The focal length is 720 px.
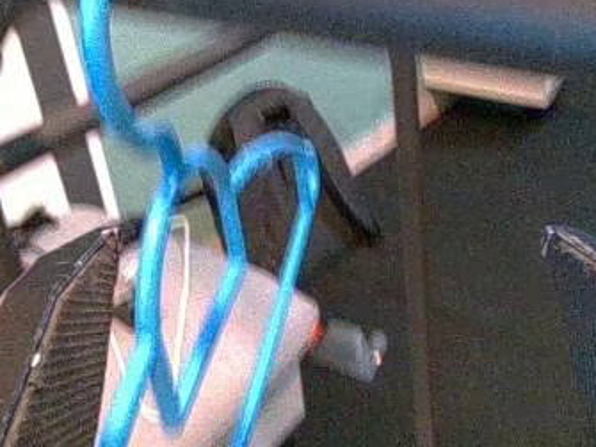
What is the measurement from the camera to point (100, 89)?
0.139 meters

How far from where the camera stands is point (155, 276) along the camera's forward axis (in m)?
0.166

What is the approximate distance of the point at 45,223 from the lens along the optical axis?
44.56 inches

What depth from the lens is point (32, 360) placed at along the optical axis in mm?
79

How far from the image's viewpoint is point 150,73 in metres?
0.294

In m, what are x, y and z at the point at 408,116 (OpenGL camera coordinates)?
(0.079, 0.078, -0.519)

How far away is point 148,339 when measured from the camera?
16.2 centimetres

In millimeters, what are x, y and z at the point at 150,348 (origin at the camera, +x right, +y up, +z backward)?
(-33, -28, -162)

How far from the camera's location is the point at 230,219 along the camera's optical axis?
23.8cm

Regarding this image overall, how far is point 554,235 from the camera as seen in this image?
11.5 cm

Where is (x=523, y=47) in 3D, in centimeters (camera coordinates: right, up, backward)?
(3.6, 2.8, -11.4)

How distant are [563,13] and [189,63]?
216 mm

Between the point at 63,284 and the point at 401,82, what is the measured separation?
44.0 cm

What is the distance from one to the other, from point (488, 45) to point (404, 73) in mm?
391

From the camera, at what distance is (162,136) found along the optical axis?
174mm
